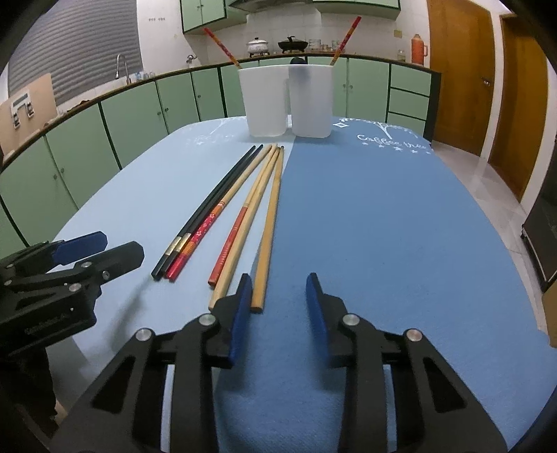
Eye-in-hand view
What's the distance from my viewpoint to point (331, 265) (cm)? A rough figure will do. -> 14
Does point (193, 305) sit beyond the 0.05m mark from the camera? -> yes
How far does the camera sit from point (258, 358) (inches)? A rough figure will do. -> 4
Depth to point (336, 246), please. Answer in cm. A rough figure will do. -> 15
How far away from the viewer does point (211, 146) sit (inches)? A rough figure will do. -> 13
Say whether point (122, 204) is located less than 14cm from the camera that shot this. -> no
